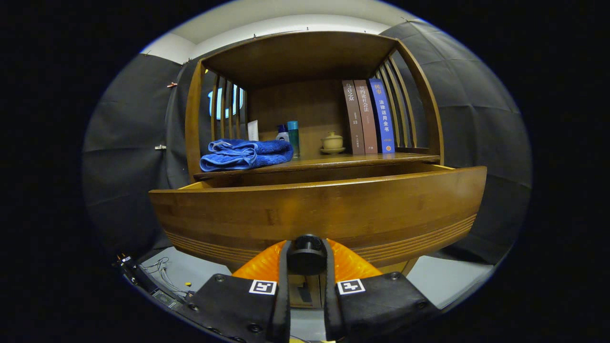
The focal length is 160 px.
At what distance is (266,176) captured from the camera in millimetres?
289

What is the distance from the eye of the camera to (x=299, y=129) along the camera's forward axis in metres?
0.576

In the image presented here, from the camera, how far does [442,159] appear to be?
22.0cm

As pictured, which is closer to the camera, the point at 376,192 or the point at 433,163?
the point at 376,192

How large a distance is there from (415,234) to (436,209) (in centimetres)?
4.4

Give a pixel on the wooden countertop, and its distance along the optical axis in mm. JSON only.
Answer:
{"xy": [333, 162], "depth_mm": 269}

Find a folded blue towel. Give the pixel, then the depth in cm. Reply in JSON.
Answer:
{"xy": [245, 154], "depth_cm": 27.9}

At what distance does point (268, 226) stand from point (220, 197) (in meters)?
0.060

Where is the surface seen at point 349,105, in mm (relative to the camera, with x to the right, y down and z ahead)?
(117, -240, 395)

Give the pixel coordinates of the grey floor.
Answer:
[199,269]

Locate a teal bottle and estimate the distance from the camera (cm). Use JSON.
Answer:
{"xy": [293, 137], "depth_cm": 51.0}

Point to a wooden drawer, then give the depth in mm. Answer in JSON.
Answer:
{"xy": [314, 214], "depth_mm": 141}

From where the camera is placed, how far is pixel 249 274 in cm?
7.8

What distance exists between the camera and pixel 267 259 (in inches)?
3.99

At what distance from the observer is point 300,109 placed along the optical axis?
21.95 inches

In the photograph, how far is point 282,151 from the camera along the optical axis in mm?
373

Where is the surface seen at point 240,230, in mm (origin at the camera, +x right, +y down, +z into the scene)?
(-73, 64, 147)

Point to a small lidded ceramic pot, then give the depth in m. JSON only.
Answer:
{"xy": [332, 142], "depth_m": 0.489}

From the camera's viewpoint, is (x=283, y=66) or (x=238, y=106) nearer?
(x=283, y=66)

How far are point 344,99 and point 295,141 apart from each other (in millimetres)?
230

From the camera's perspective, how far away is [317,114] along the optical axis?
21.89 inches

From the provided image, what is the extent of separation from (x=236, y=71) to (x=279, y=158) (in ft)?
1.307

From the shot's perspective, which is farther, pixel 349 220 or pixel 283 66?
pixel 283 66
